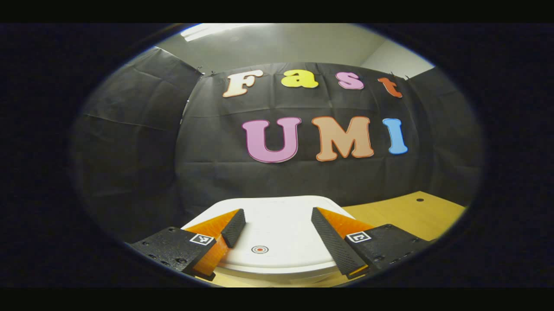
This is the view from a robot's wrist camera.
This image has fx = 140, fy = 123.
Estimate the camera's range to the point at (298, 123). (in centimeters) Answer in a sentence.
The point at (298, 123) is at a depth of 69.8 cm.
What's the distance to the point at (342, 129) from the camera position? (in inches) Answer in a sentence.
From where the picture was taken, the point at (342, 129) is about 26.7 in away.
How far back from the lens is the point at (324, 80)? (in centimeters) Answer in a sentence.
From where the picture was taken, the point at (324, 80) is about 73.0 cm away.
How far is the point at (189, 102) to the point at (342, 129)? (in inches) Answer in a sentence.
Between the point at (189, 102) and the point at (342, 129), the distance is 39.1 in.
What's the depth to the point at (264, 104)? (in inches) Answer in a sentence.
The distance from the camera to the point at (264, 104) is 28.6 in.
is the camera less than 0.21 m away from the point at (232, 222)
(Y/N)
Y
